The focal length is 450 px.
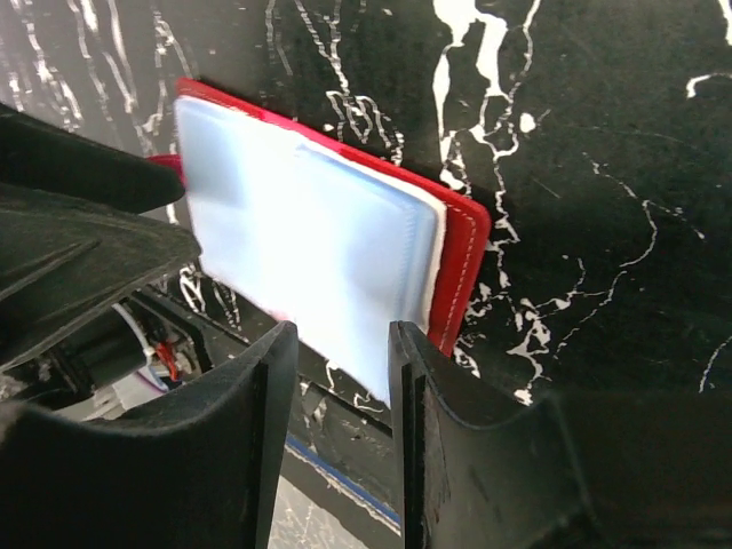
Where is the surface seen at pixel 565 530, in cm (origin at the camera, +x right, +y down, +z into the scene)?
(1.7, 2.1, 3.8)

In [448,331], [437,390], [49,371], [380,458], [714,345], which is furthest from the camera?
[49,371]

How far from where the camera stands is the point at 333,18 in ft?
0.46

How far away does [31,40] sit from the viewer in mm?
302

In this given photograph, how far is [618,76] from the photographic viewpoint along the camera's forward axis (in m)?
0.10

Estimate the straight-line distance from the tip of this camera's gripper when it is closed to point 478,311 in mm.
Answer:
46

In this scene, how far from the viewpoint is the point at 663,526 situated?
29 millimetres

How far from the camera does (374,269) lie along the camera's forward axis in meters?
0.16

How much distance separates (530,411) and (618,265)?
0.296 ft

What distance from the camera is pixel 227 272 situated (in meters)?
0.23

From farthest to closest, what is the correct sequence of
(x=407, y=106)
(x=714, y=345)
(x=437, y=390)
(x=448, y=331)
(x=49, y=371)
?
(x=49, y=371), (x=448, y=331), (x=407, y=106), (x=714, y=345), (x=437, y=390)

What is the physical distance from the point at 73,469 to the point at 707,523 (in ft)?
0.16

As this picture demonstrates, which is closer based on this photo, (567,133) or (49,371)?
(567,133)

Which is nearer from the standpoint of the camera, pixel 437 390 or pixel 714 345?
pixel 437 390

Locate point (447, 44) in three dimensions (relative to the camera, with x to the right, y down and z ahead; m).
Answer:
(0.022, -0.062, 0.119)

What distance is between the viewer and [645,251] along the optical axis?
10.9 centimetres

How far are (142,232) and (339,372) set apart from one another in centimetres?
11.2

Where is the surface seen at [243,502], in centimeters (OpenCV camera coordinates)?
(-2.2, 4.0, 8.1)

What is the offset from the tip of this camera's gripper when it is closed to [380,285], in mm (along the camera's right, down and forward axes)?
(13, -14, 11)

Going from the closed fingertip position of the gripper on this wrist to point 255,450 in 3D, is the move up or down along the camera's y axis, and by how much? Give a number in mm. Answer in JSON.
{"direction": "down", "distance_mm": 18}

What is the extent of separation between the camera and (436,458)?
0.07 metres

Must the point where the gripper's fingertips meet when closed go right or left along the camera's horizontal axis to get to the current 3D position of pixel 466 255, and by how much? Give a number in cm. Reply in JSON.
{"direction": "right", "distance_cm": 3.8}

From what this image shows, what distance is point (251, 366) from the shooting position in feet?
0.32

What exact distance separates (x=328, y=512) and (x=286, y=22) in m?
0.30

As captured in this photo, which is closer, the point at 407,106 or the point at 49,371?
the point at 407,106

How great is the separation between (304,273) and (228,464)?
123mm

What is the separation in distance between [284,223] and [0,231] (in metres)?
0.09
